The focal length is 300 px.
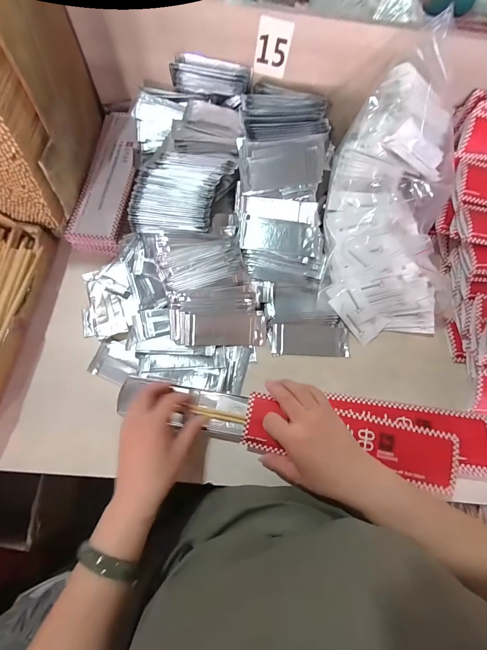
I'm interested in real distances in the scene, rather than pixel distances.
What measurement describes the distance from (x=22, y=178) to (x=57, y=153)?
64mm

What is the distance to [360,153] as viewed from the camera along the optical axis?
0.431m

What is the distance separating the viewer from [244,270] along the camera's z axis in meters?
0.448

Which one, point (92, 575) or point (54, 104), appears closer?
point (92, 575)

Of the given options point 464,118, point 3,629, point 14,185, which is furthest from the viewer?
point 3,629

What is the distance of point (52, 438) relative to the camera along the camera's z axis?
39.8cm

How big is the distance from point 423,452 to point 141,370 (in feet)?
1.298

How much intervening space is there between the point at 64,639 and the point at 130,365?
27.6 centimetres

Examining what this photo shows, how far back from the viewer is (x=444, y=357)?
47.2 centimetres

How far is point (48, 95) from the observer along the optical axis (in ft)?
1.301

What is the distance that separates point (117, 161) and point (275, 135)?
0.274 meters

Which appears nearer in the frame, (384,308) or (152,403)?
(152,403)

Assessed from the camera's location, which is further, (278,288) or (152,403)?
(278,288)

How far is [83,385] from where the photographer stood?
0.424 m

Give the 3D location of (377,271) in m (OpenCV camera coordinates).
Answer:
(0.209, -0.083, 0.462)

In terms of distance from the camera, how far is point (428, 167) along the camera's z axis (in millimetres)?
430

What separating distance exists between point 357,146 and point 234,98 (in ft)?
0.737

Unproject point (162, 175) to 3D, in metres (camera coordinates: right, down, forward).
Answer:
(-0.125, -0.231, 0.458)

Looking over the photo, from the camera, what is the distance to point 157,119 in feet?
1.583

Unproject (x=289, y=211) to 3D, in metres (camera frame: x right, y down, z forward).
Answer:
(0.072, -0.178, 0.466)

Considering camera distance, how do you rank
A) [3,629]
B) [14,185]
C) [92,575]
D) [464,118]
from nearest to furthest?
[92,575] < [14,185] < [464,118] < [3,629]

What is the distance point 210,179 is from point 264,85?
179 mm

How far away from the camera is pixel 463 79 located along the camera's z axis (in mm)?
443
